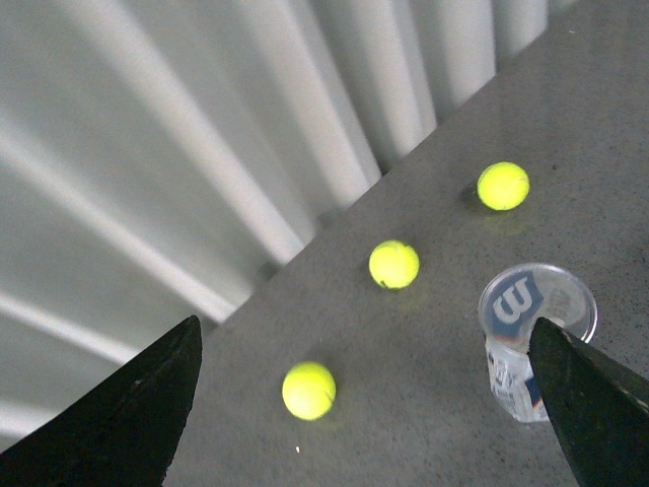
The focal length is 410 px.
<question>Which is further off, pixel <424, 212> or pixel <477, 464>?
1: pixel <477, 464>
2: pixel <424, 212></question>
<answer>2</answer>
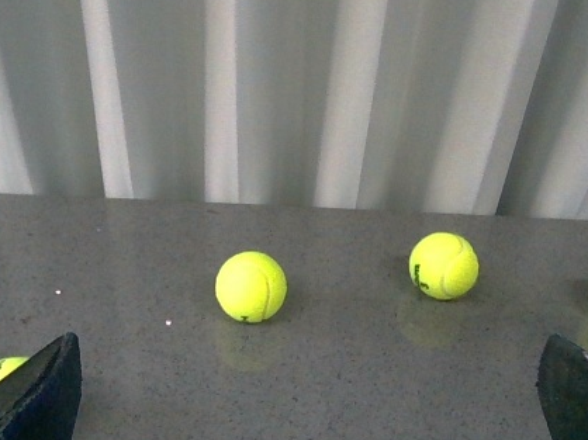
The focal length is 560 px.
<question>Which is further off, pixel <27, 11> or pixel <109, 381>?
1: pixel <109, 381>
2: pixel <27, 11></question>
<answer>2</answer>
